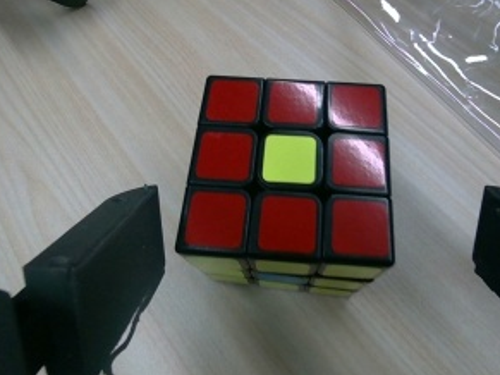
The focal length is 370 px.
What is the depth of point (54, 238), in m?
0.15
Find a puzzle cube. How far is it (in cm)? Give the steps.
Location: (287, 172)
Edge pixels: (188, 180), (388, 191)
Size in the image = sqrt((388 - 188)^2 + (191 - 180)^2) = 200 px
True size ≈ 5.4 cm
Distance from the camera = focal length * true size / size in the image = 370 * 5.4 / 200 = 10.0 cm
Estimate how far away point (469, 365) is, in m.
0.13
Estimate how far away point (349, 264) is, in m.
0.09
